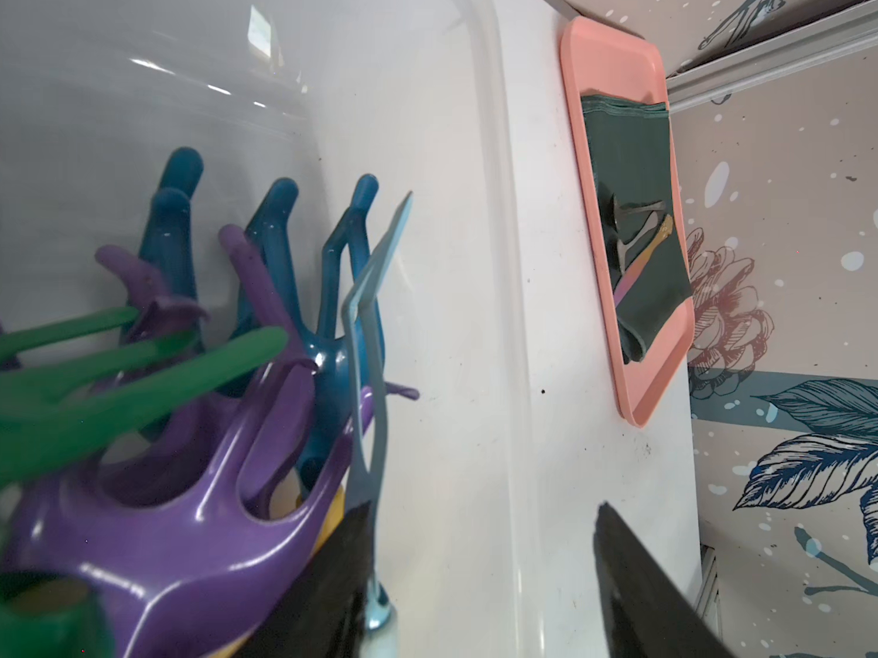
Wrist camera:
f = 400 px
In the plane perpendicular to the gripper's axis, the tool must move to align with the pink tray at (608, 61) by 0.132 m right and 0.109 m up.
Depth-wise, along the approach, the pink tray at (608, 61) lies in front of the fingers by 0.411 m.
